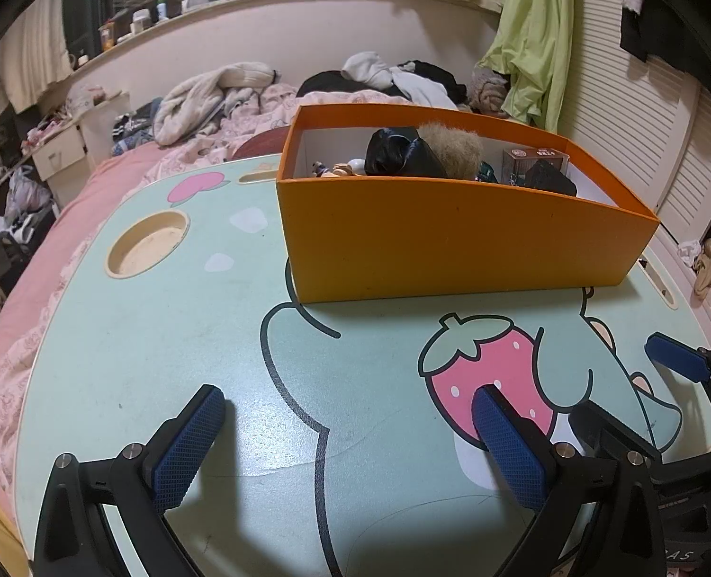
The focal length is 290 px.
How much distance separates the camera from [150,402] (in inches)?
4.11

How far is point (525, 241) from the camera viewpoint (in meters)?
0.127

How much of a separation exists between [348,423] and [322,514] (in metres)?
0.039

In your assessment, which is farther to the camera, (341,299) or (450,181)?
(341,299)

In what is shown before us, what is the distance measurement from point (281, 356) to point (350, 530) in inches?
3.16

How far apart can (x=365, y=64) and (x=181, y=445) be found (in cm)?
113.9

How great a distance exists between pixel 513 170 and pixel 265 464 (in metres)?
0.251

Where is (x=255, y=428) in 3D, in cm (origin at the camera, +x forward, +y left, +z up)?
(10.3, 4.0, -5.6)

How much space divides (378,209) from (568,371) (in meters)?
0.128

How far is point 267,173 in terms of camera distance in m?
0.234

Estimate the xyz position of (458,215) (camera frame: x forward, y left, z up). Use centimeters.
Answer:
(11.5, -4.3, 3.1)

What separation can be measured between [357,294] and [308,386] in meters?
0.051

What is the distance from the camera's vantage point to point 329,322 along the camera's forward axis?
138 millimetres

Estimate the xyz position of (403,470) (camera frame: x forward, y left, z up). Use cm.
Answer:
(9.4, -1.9, -6.9)

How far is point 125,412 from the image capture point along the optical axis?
9.9cm

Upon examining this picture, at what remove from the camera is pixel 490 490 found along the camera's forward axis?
87 mm

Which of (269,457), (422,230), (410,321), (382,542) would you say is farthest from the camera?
(410,321)

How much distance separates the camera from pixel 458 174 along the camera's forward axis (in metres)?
0.148

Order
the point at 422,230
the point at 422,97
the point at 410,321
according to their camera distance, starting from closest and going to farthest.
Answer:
the point at 422,230 < the point at 410,321 < the point at 422,97

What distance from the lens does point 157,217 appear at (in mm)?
199

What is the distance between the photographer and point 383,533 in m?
0.077

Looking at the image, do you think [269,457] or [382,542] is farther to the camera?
[269,457]
